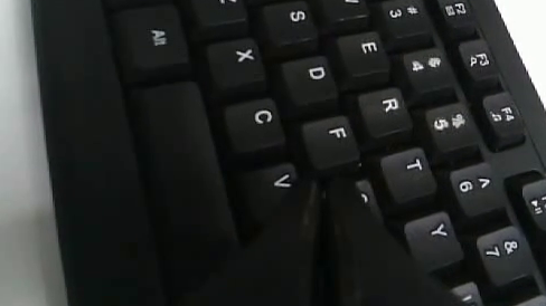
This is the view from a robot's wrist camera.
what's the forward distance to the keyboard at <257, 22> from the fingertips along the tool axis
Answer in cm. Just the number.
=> 5.9
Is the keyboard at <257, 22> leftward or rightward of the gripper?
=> left
